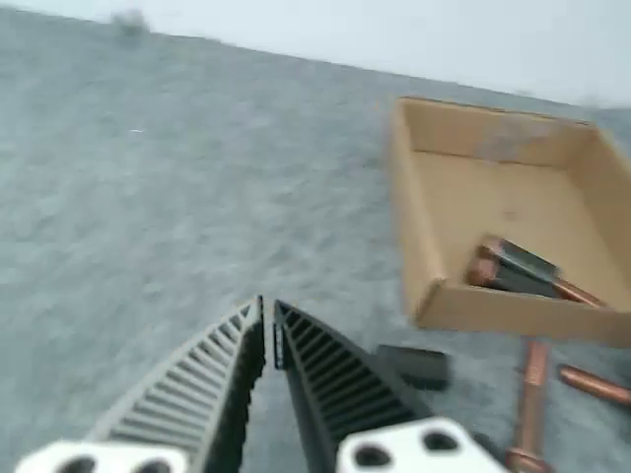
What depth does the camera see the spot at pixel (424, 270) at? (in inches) 9.1 inches.
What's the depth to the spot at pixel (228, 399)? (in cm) 9.1 centimeters.
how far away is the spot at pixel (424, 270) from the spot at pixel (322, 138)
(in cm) 16.1 centimeters.
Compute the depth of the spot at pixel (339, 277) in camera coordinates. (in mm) 262 millimeters.
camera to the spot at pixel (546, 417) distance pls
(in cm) 22.0 centimeters.
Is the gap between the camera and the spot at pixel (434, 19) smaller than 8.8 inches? Nope.
